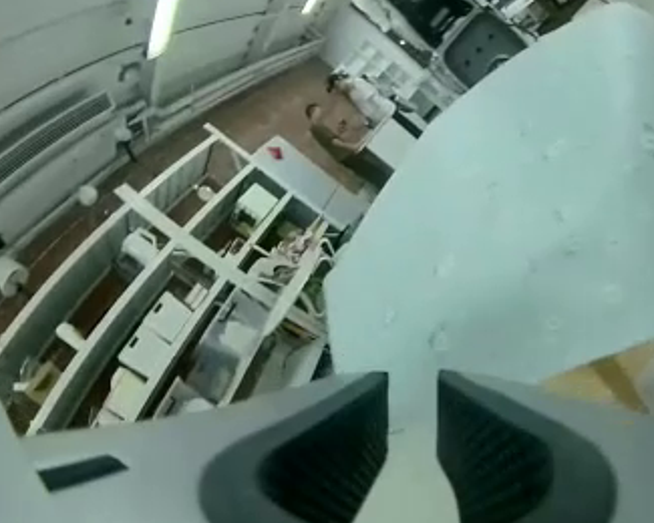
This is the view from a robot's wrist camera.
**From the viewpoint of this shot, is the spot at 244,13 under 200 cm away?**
no

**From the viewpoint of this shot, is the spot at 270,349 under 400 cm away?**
yes

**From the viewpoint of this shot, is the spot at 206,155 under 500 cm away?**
yes

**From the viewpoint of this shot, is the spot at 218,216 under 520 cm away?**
yes

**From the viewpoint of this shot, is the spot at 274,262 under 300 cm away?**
yes

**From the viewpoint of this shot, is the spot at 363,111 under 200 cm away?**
no

